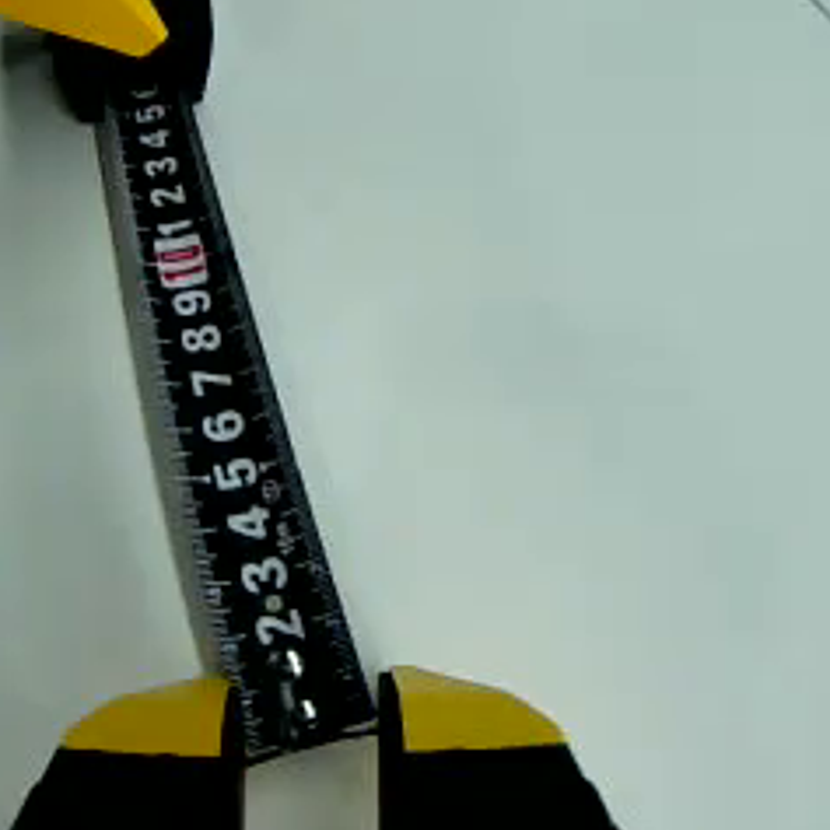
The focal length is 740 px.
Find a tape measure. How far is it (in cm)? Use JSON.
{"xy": [271, 614], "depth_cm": 11.9}
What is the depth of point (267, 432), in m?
0.138
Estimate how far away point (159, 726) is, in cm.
8.6
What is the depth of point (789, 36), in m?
0.245
